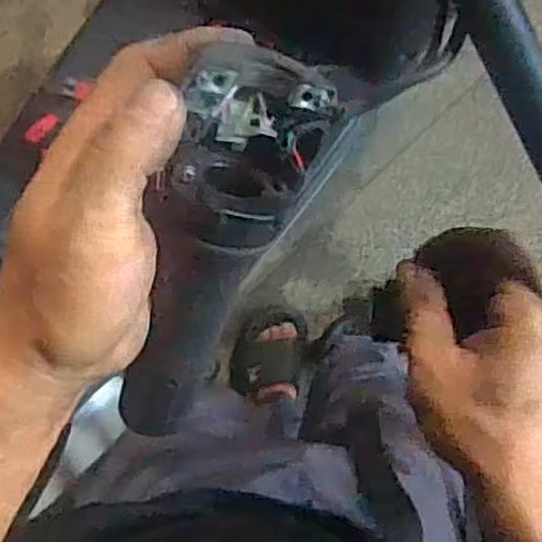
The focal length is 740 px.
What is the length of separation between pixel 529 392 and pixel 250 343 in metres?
0.94

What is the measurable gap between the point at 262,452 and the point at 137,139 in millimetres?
369

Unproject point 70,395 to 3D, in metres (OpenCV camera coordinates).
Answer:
(-0.072, 0.045, 0.277)

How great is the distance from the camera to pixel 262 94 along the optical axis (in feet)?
0.88

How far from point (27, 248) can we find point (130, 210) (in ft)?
0.11

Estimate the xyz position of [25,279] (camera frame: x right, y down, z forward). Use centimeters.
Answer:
(-7.7, 0.3, 24.4)

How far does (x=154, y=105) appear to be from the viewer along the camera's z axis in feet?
0.78

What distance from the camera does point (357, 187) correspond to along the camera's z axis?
48.98 inches

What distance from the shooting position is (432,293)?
1.067 ft

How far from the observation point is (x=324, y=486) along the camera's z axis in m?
0.54

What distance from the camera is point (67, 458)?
67.6cm

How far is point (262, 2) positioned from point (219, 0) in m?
0.06

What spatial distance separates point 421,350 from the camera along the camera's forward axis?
1.040ft

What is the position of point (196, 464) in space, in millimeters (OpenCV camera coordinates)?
(-53, 142, 552)

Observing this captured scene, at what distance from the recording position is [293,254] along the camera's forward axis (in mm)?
1260

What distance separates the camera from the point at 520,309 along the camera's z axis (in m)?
0.30
